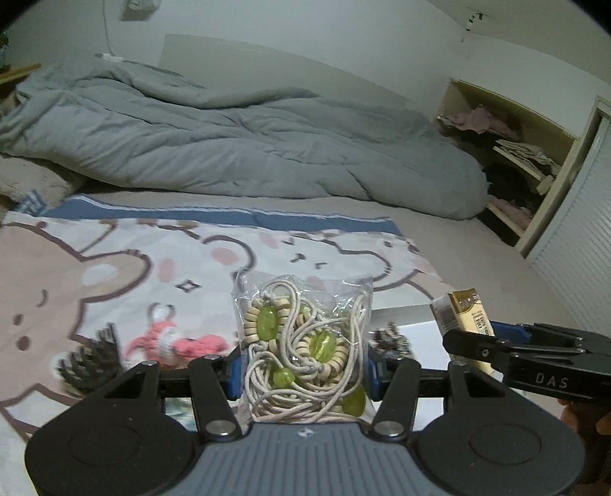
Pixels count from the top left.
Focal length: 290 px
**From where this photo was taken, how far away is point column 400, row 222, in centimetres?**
83.8 cm, roughly.

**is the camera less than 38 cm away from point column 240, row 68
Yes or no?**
no

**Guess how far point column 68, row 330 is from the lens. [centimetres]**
Estimated at 28.3 cm.

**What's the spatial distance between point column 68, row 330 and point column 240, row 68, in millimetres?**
Straight line: 1086 mm.

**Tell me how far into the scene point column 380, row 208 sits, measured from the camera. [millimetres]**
Depth: 879 mm.

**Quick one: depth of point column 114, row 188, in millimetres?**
Estimated at 565 mm.

